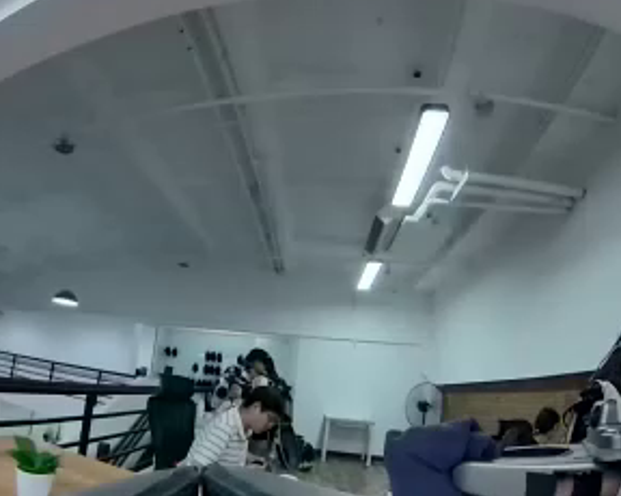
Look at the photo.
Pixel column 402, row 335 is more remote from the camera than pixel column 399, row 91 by 3.69 m.
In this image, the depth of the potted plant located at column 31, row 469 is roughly 0.48 m.
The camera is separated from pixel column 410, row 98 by 2.72 m.
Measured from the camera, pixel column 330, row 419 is 5.20 m away.
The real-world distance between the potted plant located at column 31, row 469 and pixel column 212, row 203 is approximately 3.86 m.
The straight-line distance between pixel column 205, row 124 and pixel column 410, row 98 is 1.75 m.
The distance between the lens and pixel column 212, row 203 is 4.12 m.
